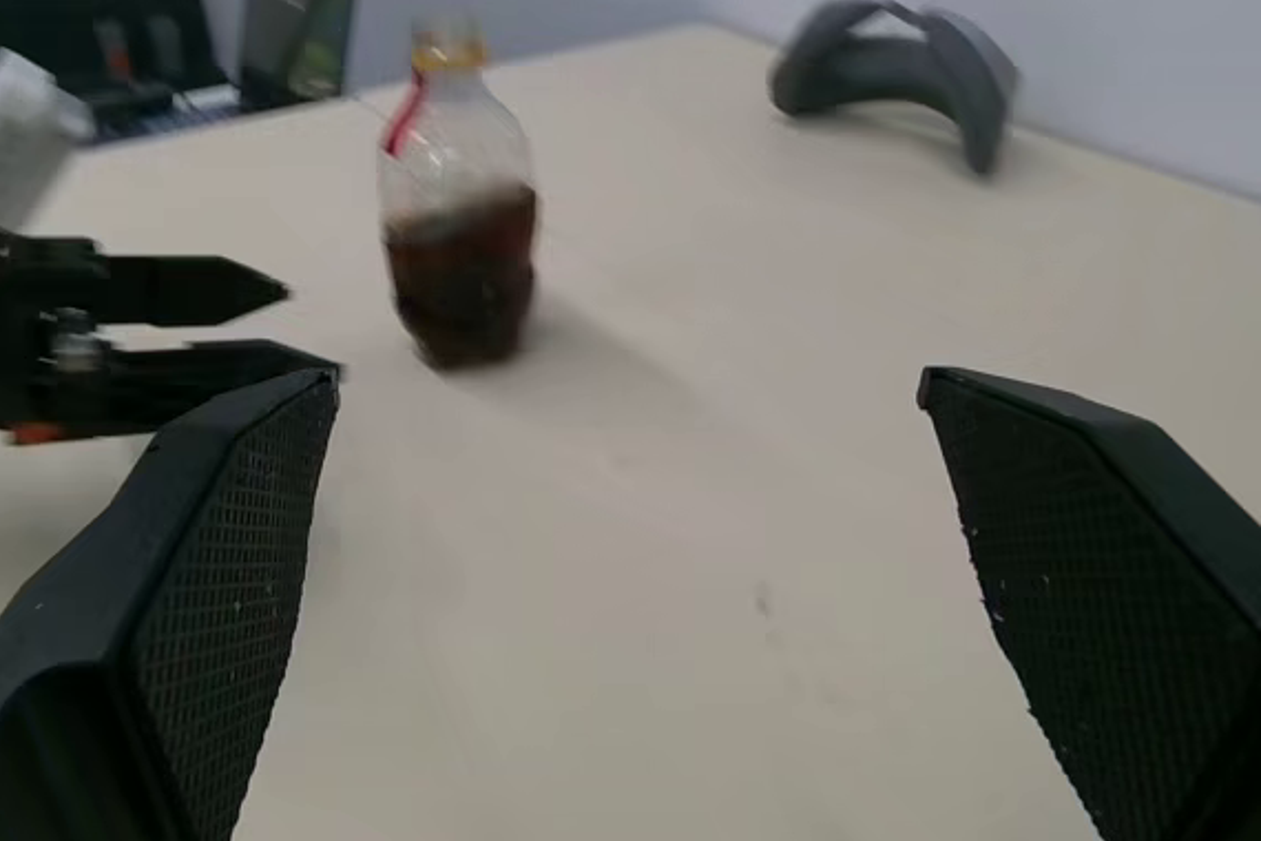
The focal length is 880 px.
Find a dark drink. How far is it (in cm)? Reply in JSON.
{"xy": [461, 268], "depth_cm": 39.8}
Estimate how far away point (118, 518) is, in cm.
6.6
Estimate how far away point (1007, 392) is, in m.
0.09
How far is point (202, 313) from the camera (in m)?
0.33
